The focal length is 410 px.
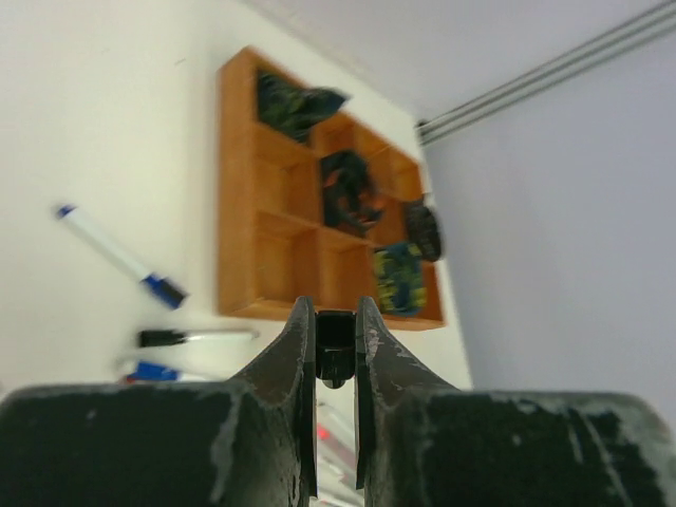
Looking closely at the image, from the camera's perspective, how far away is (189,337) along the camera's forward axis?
31.8 centimetres

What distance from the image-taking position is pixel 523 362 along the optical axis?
72.2 cm

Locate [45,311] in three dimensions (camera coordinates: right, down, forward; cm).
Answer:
(-18.6, 3.6, 25.5)

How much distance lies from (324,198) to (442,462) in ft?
1.311

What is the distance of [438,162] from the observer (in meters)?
0.853

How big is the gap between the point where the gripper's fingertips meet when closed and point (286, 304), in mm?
209

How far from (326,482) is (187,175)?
1.033 feet

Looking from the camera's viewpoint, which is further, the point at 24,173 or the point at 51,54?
the point at 51,54

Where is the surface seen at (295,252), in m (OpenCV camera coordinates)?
(-0.051, 0.000, 0.427)

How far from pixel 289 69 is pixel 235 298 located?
336mm

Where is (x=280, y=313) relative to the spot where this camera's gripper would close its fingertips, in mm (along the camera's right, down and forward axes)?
(-54, 34, 213)

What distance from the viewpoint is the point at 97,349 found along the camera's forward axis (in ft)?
0.890

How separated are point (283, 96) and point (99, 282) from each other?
238 millimetres

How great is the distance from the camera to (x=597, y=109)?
68.2 centimetres

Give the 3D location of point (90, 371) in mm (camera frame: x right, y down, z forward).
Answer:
(-165, 77, 265)

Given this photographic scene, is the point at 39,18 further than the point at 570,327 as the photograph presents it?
No

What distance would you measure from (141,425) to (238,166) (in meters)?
0.360

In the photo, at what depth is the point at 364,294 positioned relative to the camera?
465mm

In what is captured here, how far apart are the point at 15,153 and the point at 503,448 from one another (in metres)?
0.334

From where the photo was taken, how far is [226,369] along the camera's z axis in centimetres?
34.4

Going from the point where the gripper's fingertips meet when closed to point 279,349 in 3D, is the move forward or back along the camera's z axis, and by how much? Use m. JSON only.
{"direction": "back", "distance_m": 0.053}

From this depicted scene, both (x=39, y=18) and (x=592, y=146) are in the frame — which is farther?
(x=592, y=146)

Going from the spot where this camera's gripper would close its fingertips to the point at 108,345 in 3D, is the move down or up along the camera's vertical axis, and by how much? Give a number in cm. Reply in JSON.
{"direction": "down", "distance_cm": 4.4}

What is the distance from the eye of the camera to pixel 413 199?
2.106 ft

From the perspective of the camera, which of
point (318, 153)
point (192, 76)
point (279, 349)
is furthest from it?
point (318, 153)

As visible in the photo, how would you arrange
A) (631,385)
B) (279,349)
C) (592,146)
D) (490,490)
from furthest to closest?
(592,146) > (631,385) > (279,349) > (490,490)

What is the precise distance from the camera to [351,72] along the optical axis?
2.145 feet
